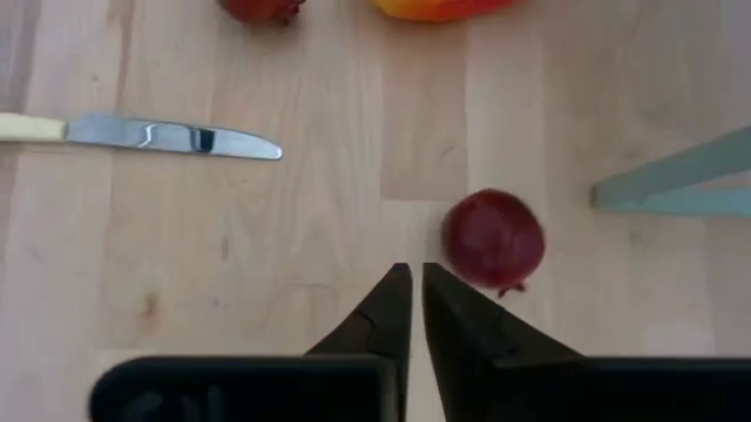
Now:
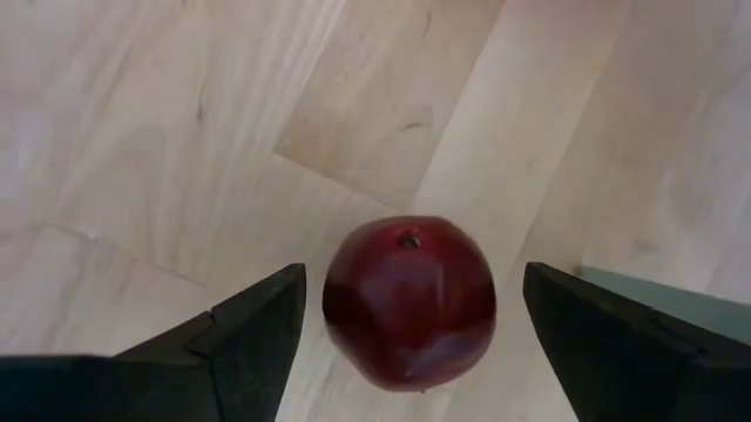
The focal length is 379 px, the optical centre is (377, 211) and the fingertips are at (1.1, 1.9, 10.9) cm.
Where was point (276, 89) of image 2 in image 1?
[368, 168]
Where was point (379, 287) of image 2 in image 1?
[469, 237]
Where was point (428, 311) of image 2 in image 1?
[498, 237]
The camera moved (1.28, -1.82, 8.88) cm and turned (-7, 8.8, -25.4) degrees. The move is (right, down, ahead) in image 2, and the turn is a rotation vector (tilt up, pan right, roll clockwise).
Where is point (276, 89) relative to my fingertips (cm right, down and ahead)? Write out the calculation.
Match in image 1: (368, 168)
Lens distortion: small
Corrected for the turn = (368, 168) rotated by (7, -8.8, 25.4) degrees = (341, 108)
Parallax in x = 341 - 276 = 65 px
Pixels from centre = 341 - 377 = -36 px
Depth = (focal length · move right - pixels from centre · move ahead) / parallax = (379 · 1.28 - (-36) · 8.88) / 65 = (485.12 - (-319.68)) / 65 = 804.8 / 65 = 12.4 cm
Right of the camera = (x - centre x) · depth / focal length = (276 - 377) · 12.4 / 379 = -3.3 cm
Down from the camera = (y - centre y) · depth / focal length = (89 - 211) · 12.4 / 379 = -4.0 cm
Offset = (right, down, depth) - fingertips = (-3.3, -4.0, 12.4) - (1.1, 1.9, 10.9) = (-4.4, -5.9, 1.5) cm
Between the fingers? no
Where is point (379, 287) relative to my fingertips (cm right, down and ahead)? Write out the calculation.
Match in image 1: (469, 237)
Lens distortion: small
Corrected for the turn = (469, 237) rotated by (7, -8.8, 25.4) degrees = (401, 215)
Parallax in y = 215 - 287 = -72 px
Pixels from centre = 215 - 211 = 4 px
Depth = (focal length · move down - pixels from centre · move ahead) / parallax = (379 · (-1.82) - 4 · 8.88) / (-72) = (-689.78 - 35.52) / (-72) = -725.3 / (-72) = 10.1 cm
Right of the camera = (x - centre x) · depth / focal length = (379 - 377) · 10.1 / 379 = 0.1 cm
Down from the camera = (y - centre y) · depth / focal length = (287 - 211) · 10.1 / 379 = 2.0 cm
Offset = (right, down, depth) - fingertips = (0.1, 2.0, 10.1) - (1.1, 1.9, 10.9) = (-1.0, 0.1, -0.8) cm
Between the fingers? yes
